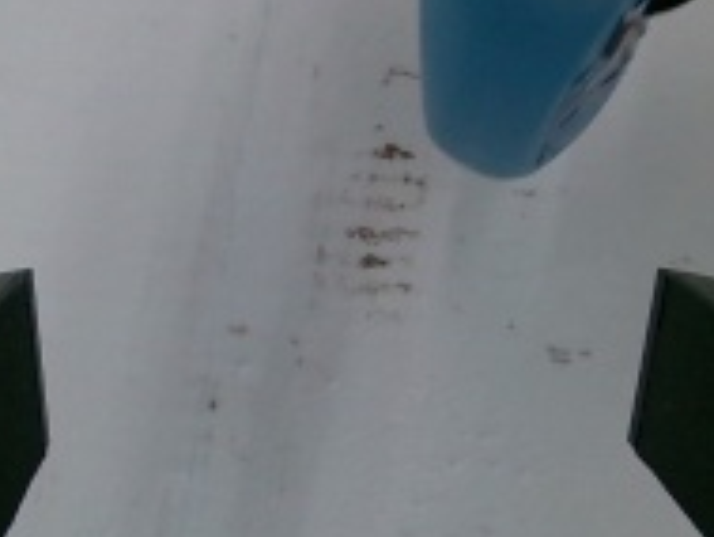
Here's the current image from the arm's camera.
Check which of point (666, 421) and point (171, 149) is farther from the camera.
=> point (171, 149)
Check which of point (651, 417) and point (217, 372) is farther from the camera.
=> point (217, 372)
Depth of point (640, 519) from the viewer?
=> 31.6 centimeters
